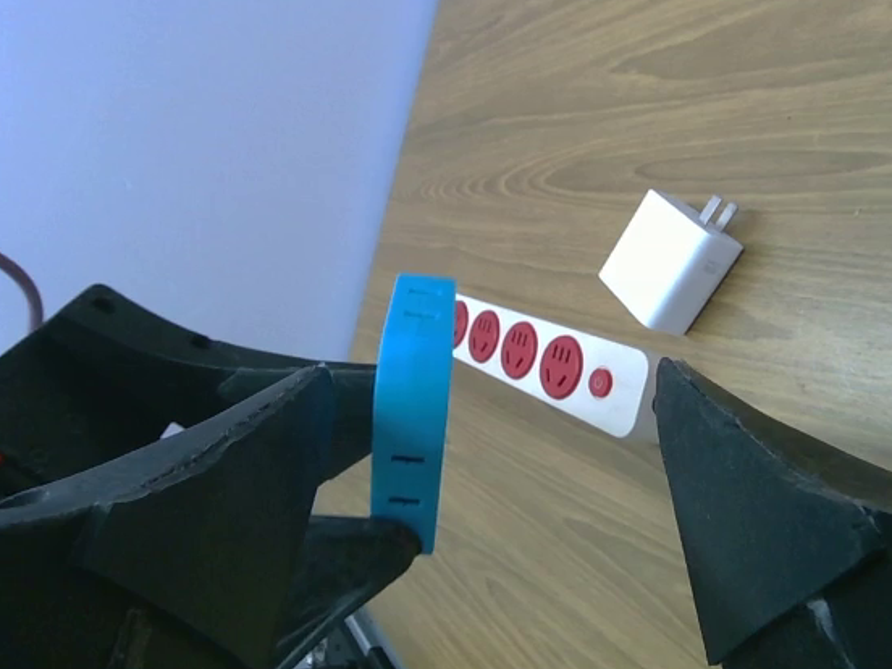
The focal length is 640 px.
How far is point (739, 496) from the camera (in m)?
0.10
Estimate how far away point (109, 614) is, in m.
0.07
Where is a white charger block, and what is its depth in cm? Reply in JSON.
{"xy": [674, 260], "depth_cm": 30.9}
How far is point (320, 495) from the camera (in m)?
0.71
